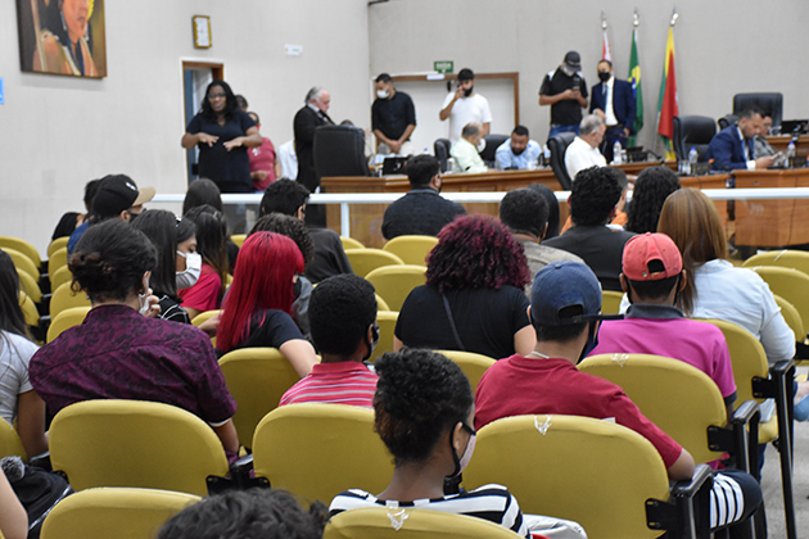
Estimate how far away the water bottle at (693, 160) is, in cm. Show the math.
Opposite edges: (693, 146), (692, 174)
Real span ~ 23.6 cm
Span in pixels = sqrt((693 - 692)**2 + (174 - 146)**2) = 28 px
Focal length ~ 840 px
Distance = focal length * real span / span in pixels = 840 * 23.6 / 28 = 708.0 cm
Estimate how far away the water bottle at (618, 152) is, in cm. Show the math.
Opposite edges: (617, 140), (616, 164)
Real span ~ 24.2 cm
Span in pixels = sqrt((617 - 616)**2 + (164 - 140)**2) = 24 px
Distance = focal length * real span / span in pixels = 840 * 24.2 / 24 = 847.0 cm
